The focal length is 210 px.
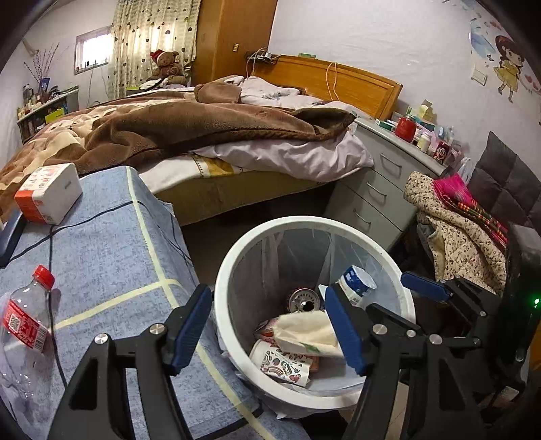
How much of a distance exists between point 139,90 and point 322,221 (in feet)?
7.583

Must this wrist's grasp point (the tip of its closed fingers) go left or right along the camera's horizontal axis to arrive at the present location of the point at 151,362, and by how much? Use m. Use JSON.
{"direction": "left", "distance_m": 0.041}

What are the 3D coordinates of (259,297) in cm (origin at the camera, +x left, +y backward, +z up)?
(1.2, -29.9, -9.5)

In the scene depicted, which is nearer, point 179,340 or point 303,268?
point 179,340

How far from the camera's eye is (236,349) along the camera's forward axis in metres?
0.153

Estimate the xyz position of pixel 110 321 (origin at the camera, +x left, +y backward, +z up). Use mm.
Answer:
(153, -145, -85)

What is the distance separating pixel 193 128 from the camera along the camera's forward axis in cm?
52.3

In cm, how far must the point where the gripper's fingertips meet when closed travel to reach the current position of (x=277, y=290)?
21.1

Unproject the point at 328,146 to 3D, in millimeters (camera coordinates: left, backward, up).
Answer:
(-230, -711, 325)

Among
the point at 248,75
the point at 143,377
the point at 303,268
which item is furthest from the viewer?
the point at 248,75

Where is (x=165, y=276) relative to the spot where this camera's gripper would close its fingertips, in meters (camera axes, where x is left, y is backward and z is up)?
(0.107, -0.067, -0.011)

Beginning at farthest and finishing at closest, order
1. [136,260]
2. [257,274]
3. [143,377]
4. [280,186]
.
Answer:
[280,186]
[257,274]
[136,260]
[143,377]

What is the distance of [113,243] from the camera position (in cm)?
20.6

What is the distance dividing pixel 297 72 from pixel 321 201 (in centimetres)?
102.3

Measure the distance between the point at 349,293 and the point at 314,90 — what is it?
1.388 metres

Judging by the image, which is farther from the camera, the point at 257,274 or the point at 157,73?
the point at 157,73

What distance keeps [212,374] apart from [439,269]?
1.751ft

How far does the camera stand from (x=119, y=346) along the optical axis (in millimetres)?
62

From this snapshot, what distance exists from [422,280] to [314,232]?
6.48 inches

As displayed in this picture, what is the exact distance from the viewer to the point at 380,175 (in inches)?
27.18

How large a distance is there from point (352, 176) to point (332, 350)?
2.500 ft

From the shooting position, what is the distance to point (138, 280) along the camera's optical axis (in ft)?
0.601

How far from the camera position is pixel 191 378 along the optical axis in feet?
0.436

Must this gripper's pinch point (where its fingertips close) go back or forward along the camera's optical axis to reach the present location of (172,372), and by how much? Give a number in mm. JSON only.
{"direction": "back", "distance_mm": 70}

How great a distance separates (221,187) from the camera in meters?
0.607

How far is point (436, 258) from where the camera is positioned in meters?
0.391
